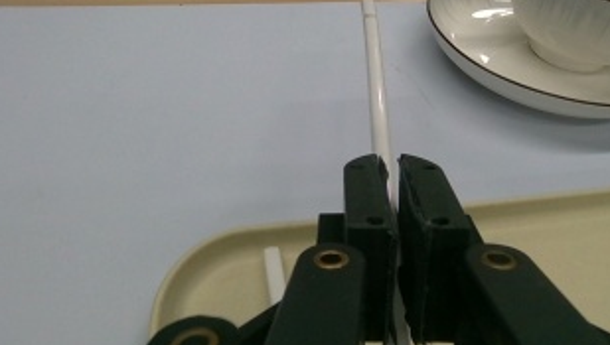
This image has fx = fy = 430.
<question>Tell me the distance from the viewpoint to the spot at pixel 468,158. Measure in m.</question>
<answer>Around 0.23 metres.</answer>
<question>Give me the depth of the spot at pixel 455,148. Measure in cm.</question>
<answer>Around 24 centimetres.</answer>
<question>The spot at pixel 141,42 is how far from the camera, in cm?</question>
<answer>Around 30 centimetres.</answer>
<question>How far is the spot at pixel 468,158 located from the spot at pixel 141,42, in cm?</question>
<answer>Around 23 centimetres.</answer>
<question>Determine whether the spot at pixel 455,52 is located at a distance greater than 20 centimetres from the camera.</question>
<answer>Yes.</answer>
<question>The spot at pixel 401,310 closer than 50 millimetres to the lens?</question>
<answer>No.</answer>
